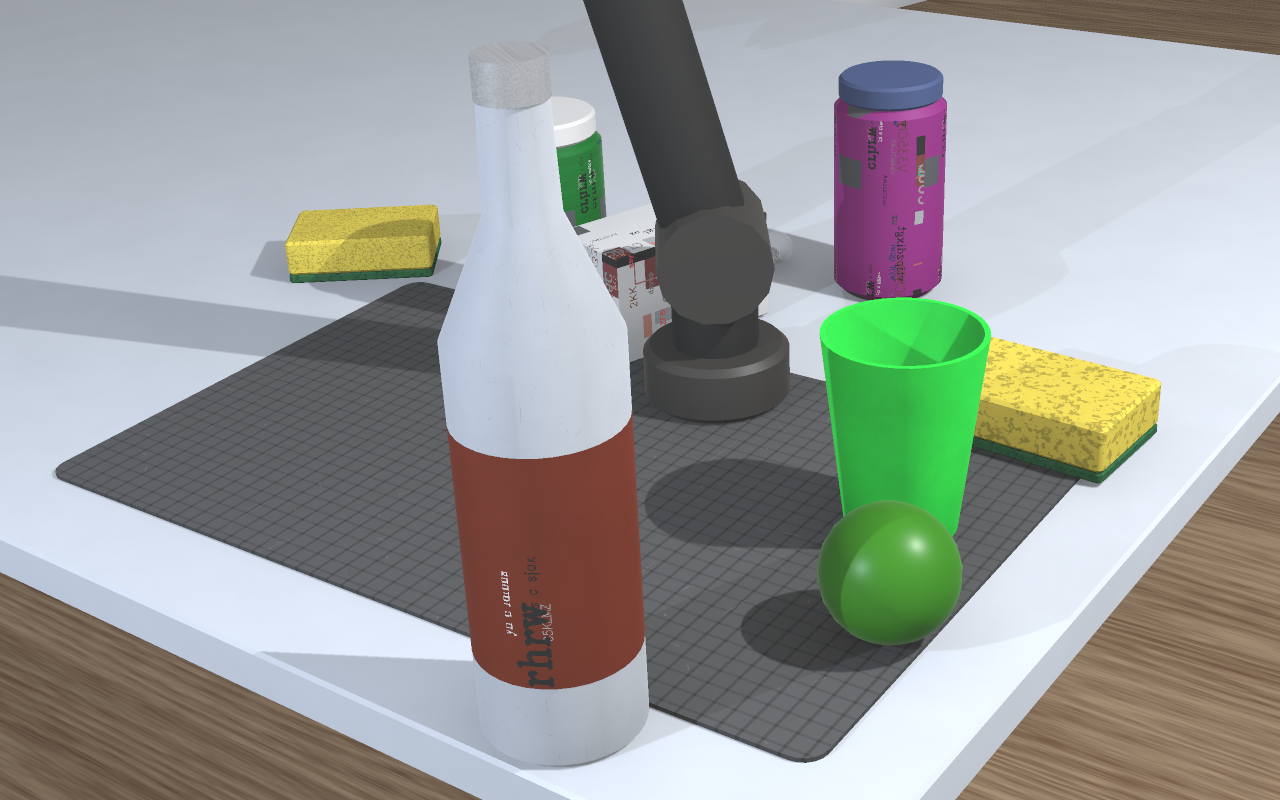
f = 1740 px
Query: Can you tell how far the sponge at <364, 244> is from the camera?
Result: Roughly 48.6 inches from the viewpoint.
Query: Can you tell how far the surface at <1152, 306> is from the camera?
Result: Roughly 44.9 inches from the viewpoint.
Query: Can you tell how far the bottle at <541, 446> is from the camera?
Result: Roughly 26.6 inches from the viewpoint.
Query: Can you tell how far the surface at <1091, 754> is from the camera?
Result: Roughly 66.9 inches from the viewpoint.
